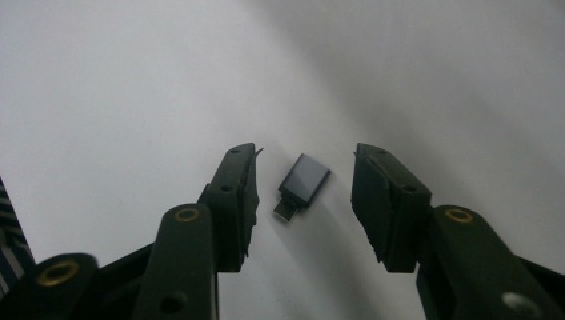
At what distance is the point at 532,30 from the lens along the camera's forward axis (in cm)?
12.6

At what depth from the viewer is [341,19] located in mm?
139

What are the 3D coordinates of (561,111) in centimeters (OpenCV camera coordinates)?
(11.3, -2.0, 11.7)

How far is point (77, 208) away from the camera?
0.434 feet

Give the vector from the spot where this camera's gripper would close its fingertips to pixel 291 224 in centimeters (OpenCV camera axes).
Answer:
(-0.5, 2.0, 0.7)

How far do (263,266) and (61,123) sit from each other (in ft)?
0.403

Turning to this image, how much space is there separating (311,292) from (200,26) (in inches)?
5.38

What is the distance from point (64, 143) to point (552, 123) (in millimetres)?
218

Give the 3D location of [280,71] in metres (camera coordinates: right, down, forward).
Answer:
(-0.001, -0.042, 0.137)

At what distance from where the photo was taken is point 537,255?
0.106 m

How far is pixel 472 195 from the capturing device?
11.3 cm

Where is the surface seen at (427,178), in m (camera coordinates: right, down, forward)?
(0.059, 0.007, 0.117)

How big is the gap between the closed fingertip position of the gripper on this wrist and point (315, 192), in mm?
8

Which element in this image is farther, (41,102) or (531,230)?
(41,102)

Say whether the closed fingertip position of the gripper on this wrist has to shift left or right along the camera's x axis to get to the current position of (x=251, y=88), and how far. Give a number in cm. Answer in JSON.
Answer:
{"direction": "left", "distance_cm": 2.3}

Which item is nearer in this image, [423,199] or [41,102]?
[423,199]

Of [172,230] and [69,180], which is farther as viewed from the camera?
[69,180]

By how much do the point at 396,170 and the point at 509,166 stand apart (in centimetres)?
6.9

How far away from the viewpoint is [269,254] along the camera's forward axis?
0.385 ft

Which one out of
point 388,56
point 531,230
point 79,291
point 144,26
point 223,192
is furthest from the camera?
point 144,26

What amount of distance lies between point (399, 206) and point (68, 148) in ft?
0.496

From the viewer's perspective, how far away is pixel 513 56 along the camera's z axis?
125mm

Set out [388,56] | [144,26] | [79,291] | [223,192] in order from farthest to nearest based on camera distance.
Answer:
[144,26] > [388,56] > [223,192] > [79,291]

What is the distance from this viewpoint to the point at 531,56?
0.124 m

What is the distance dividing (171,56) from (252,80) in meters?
0.045

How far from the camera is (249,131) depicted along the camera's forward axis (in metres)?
0.131

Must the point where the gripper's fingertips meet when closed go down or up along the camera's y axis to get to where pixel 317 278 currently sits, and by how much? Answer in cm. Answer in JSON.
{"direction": "down", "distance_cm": 4.0}
